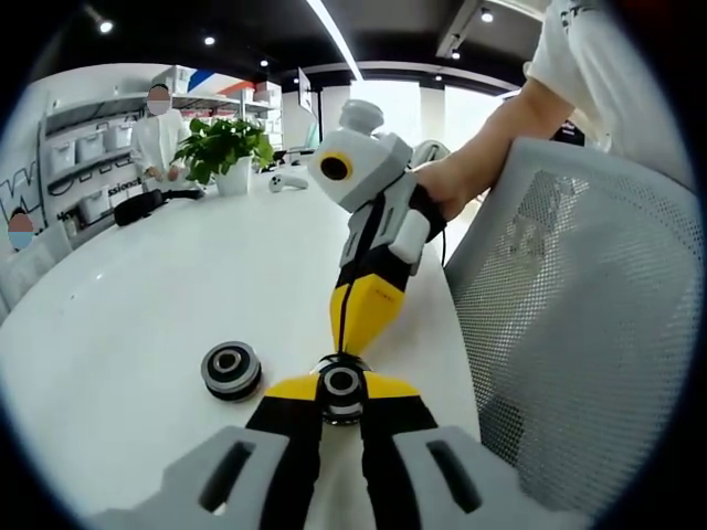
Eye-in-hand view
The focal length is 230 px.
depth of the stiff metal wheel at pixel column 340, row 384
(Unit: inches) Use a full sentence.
The stiff metal wheel at pixel column 340, row 384 lies at roughly 4.8 in from the camera.

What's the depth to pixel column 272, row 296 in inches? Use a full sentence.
Looking through the camera, pixel column 272, row 296 is about 8.7 in away.

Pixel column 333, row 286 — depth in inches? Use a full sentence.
The distance between the lens and pixel column 333, row 286 is 9.3 in.

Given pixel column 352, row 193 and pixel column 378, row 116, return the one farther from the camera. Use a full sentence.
As for pixel column 352, row 193 and pixel column 378, row 116, the farther away is pixel column 352, row 193.

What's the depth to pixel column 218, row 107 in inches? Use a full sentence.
Measured from the camera, pixel column 218, row 107 is 98.6 in away.

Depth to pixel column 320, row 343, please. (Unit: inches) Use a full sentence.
Relative to the camera, pixel column 320, row 343 sits at a depth of 6.7 in.

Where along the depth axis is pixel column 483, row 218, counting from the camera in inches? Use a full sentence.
From where the picture was taken, pixel column 483, row 218 is about 9.3 in away.

